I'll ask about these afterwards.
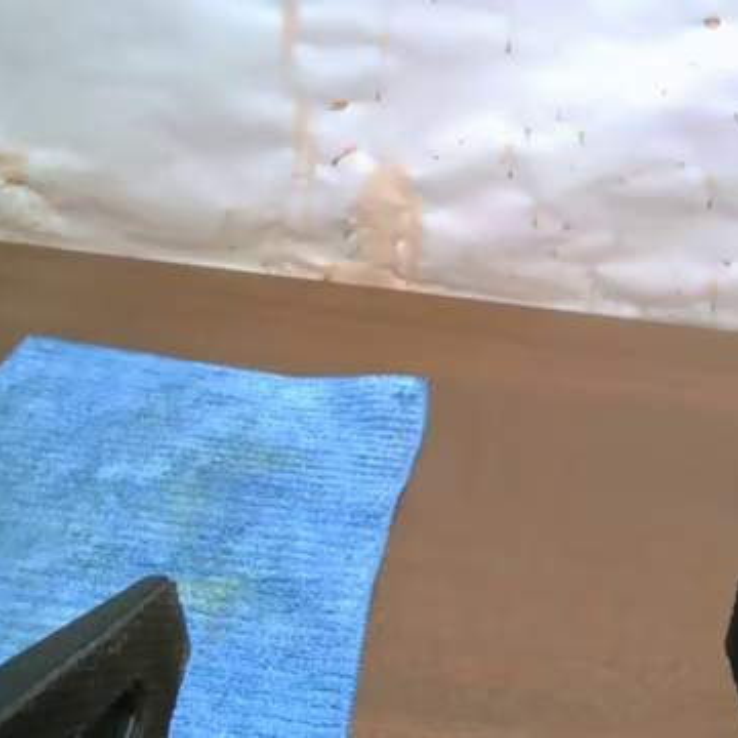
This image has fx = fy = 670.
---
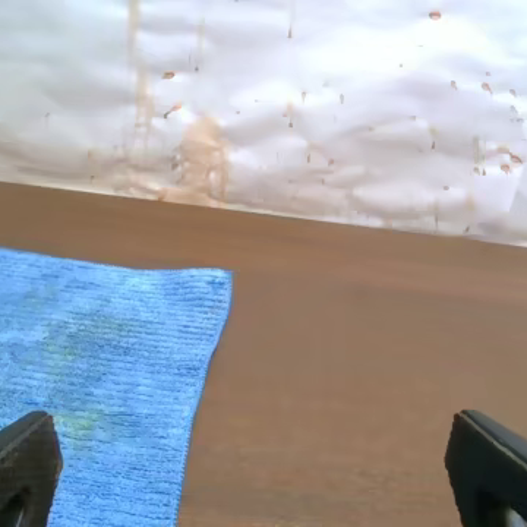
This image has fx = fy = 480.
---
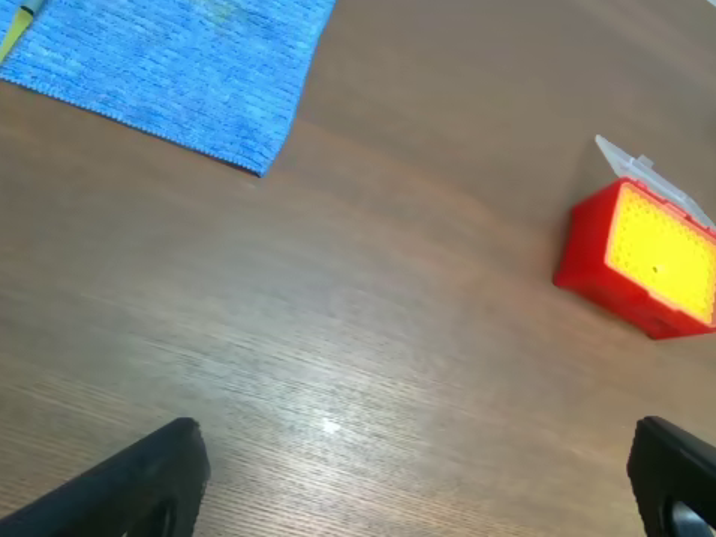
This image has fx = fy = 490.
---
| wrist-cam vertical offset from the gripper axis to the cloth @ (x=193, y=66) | 5.0 cm up |
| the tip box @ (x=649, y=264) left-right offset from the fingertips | 17.0 cm right |
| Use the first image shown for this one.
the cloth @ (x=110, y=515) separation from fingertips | 29.7 cm |
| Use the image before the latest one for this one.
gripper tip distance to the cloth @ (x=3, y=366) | 29.8 cm |
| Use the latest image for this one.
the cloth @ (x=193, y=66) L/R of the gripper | left |
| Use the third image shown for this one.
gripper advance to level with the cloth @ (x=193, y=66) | 27.8 cm |
